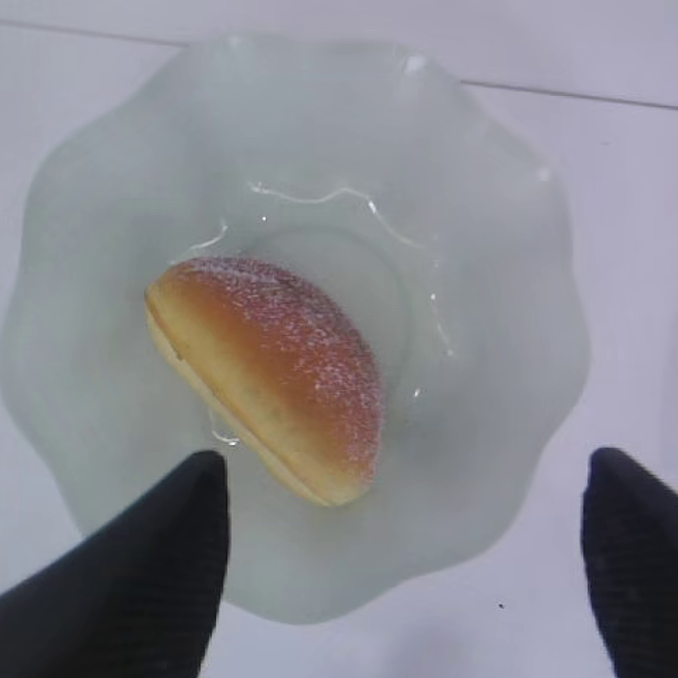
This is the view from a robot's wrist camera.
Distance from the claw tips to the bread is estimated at 133mm.
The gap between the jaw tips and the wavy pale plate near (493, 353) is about 188mm.
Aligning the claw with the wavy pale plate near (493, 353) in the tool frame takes 40mm right and 51mm down.
